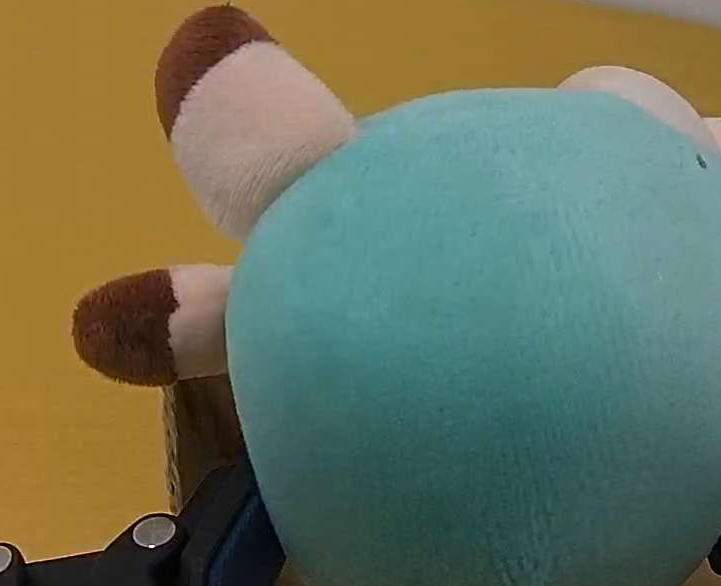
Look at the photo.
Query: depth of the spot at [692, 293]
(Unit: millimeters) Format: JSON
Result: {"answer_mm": 71}
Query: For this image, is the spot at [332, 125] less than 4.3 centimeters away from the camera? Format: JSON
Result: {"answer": false}
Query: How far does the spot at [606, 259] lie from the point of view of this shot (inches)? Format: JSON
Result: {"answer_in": 2.8}
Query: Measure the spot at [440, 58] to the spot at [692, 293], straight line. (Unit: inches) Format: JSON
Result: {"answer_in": 18.2}
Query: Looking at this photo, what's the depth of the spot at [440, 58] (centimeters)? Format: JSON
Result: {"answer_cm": 48.8}
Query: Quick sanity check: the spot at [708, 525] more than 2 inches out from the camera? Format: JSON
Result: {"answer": true}
